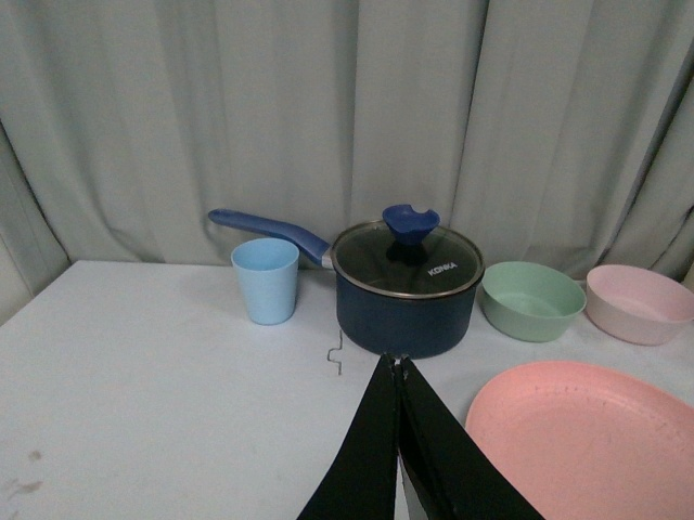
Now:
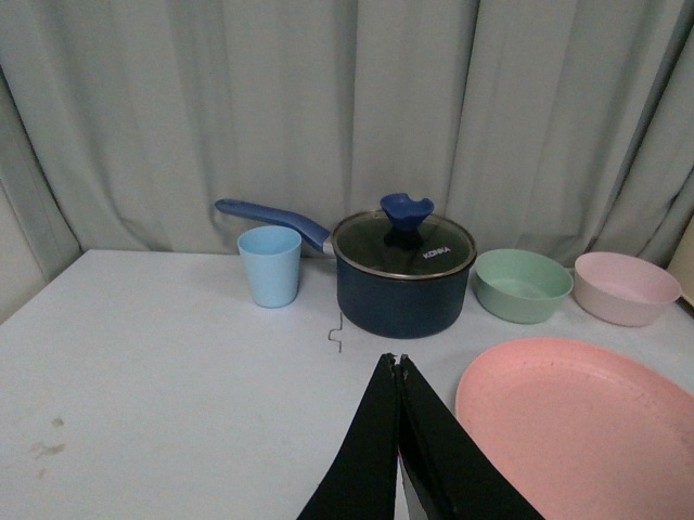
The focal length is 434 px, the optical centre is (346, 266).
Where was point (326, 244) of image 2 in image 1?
[325, 257]
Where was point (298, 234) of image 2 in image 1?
[296, 247]
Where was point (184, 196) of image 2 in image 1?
[176, 206]
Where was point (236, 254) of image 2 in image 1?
[231, 266]
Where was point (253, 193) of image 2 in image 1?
[248, 203]
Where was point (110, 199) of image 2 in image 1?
[98, 209]
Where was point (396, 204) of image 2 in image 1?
[399, 216]
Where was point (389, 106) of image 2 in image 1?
[392, 113]
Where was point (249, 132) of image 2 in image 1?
[244, 140]
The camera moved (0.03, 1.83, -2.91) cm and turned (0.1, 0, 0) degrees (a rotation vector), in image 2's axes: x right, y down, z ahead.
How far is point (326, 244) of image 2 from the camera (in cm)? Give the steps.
Match in image 1: (325, 257)
Lens distortion: small
Without the rotation = (325, 257) rotated by (-0.1, 0, 0) degrees = (325, 258)
Shift in y = 258 − 244 = 14 px
Pixels from centre = 258 − 266 = -8 px
Depth = (focal length × move down − pixels from centre × move ahead) ÷ shift = (434 × 1.83 − (-8) × (-2.91)) ÷ 14 = (794.22 − 23.28) ÷ 14 = 770.94 ÷ 14 = 55.1 cm
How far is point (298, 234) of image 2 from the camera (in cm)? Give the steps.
Match in image 1: (296, 247)
Lens distortion: small
Without the rotation = (296, 247) rotated by (-0.1, 0, 0) degrees = (296, 248)
Shift in y = 248 − 234 = 14 px
Pixels from centre = 248 − 266 = -18 px
Depth = (focal length × move down − pixels from centre × move ahead) ÷ shift = (434 × 1.83 − (-18) × (-2.91)) ÷ 14 = (794.22 − 52.38) ÷ 14 = 741.84 ÷ 14 = 53.0 cm
